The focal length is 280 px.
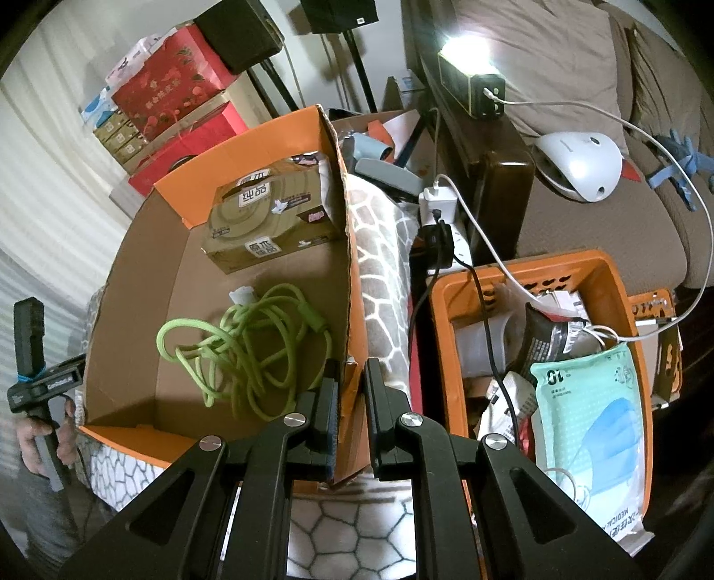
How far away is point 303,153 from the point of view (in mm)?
259

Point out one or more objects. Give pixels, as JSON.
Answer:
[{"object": "lime-green cord", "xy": [250, 353]}]

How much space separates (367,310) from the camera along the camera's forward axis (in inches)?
8.63

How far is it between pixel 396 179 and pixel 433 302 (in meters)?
0.32

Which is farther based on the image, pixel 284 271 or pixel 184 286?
pixel 184 286

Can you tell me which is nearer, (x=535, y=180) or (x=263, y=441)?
(x=263, y=441)

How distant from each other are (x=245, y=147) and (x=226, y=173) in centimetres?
4.3

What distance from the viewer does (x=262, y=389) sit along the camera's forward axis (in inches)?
8.06

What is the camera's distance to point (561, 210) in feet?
1.26

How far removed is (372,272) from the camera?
0.24 metres

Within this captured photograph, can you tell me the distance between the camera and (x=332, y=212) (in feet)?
0.74

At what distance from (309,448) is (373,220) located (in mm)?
232

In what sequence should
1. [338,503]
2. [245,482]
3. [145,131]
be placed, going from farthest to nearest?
[145,131], [338,503], [245,482]

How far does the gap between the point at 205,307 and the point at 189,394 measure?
0.09 meters

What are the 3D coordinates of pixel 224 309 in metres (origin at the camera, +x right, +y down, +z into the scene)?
(-0.125, 0.013, 0.256)

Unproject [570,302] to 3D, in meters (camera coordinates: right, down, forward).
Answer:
(0.270, 0.007, 0.256)

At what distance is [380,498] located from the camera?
14.9 cm

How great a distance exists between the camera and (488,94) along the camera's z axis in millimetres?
261
